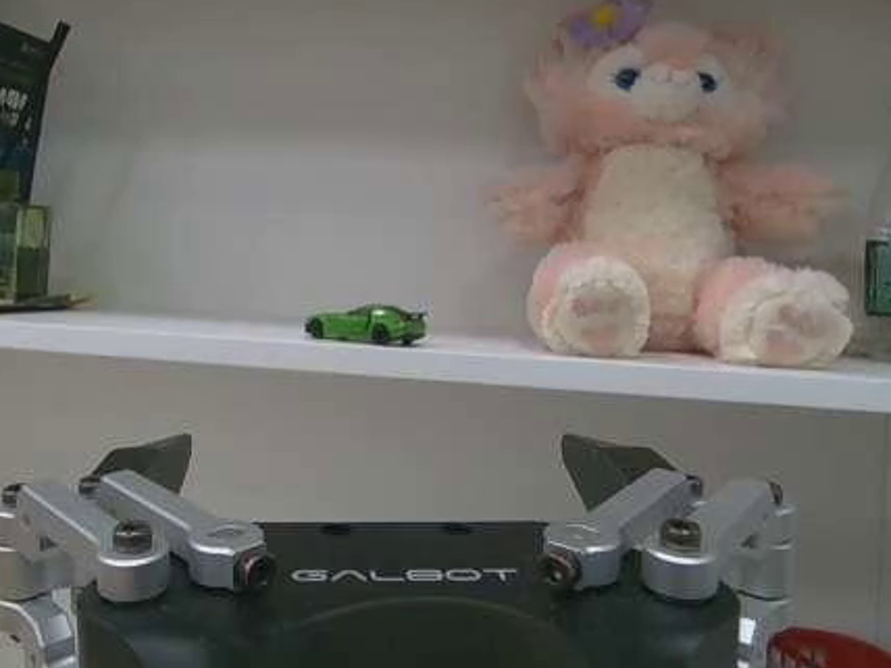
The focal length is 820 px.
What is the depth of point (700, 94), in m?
0.58
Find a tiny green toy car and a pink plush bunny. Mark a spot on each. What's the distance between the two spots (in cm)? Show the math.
Tiny green toy car: pixel (377, 323), depth ≈ 51.5 cm
Pink plush bunny: pixel (654, 111), depth ≈ 58.1 cm
Difference in the image plane ≈ 24.8 cm
Depth difference = 58.1 − 51.5 = 6.6 cm
Distance = √(difference in the image plane² + depth difference²) = √(24.8² + 6.6²) = 25.7 cm
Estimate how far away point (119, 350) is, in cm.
53.7
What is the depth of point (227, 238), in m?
0.77
